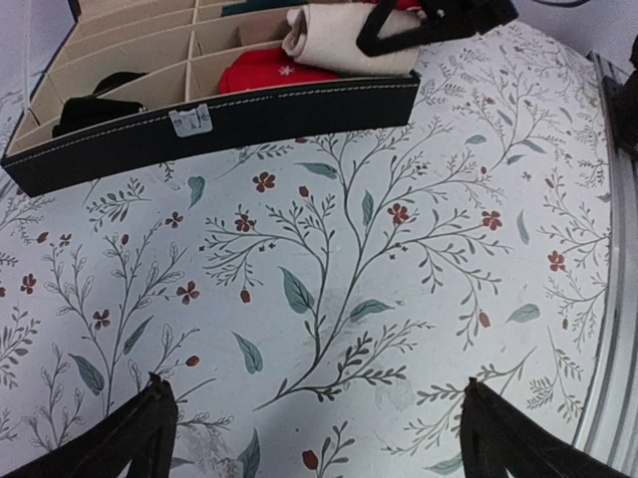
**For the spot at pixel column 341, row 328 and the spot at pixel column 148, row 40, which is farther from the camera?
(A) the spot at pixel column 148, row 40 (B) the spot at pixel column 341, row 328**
A

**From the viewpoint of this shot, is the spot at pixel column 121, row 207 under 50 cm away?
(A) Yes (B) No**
A

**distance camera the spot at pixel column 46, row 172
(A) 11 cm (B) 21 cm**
B

